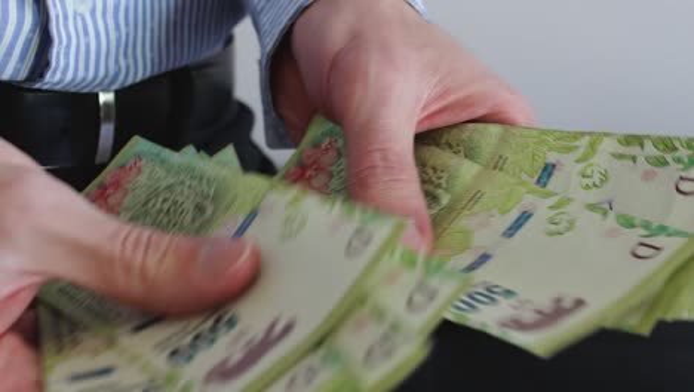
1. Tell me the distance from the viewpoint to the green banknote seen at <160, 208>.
Approx. 39.2 cm.
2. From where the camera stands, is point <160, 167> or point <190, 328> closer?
Point <190, 328>.
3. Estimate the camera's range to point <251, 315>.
Approx. 31.7 cm.
